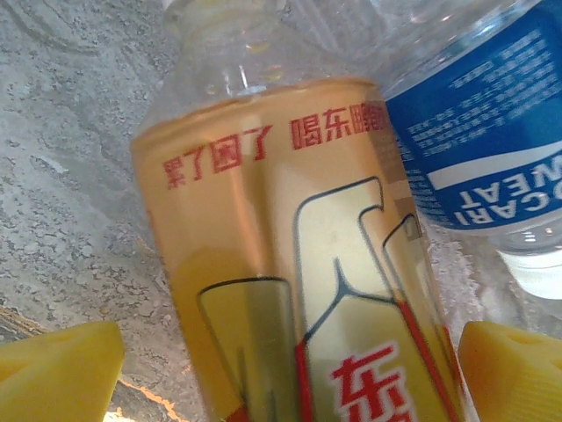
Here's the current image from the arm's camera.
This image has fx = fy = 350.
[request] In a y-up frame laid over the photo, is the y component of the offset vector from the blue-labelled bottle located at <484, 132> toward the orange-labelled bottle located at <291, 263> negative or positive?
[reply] Negative.
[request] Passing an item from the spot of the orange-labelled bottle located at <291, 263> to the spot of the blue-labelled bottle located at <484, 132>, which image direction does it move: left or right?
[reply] Right.
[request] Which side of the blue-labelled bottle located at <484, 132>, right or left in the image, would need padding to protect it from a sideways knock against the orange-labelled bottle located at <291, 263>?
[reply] Left.
